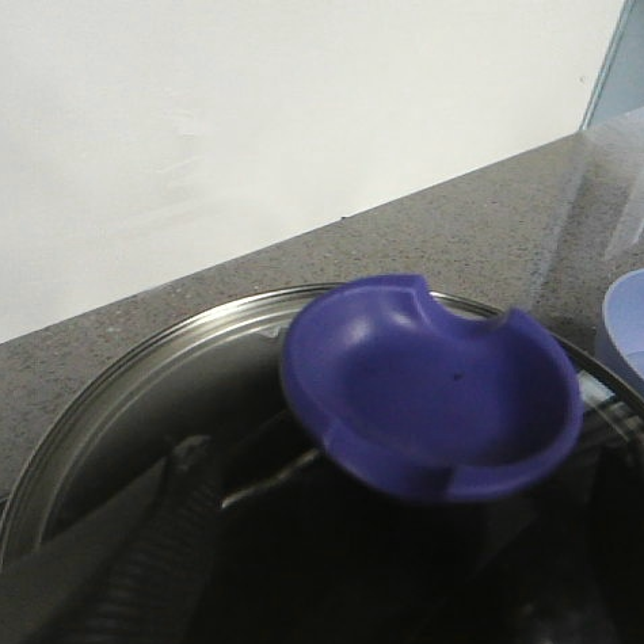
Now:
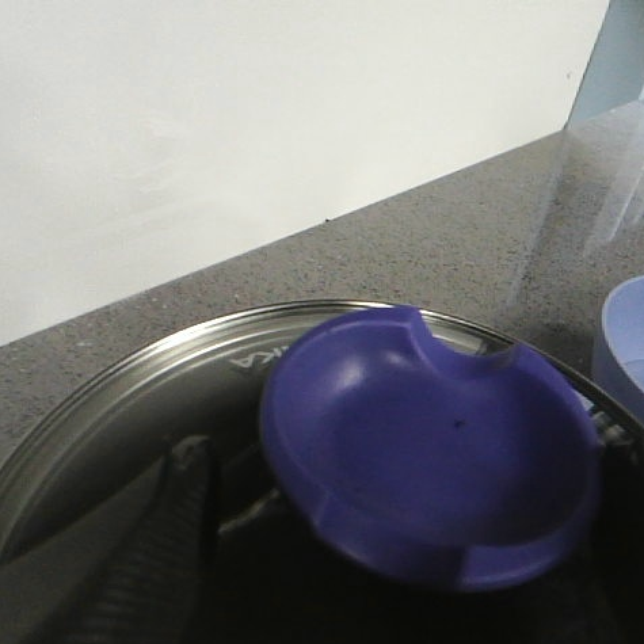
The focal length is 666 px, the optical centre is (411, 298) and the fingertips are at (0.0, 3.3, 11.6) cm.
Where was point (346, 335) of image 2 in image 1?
[357, 298]
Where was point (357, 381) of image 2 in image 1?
[366, 338]
